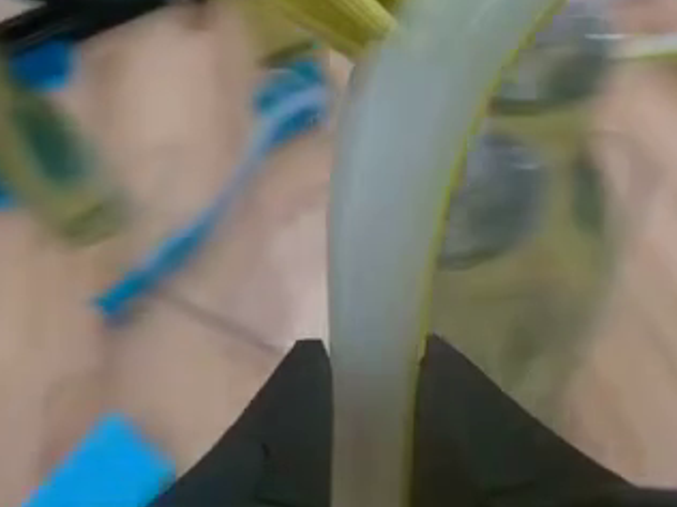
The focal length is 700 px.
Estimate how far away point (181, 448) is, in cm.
43.6
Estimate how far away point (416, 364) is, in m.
0.094
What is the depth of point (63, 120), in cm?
51.1
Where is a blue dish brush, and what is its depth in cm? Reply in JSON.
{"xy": [292, 97], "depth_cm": 55.1}
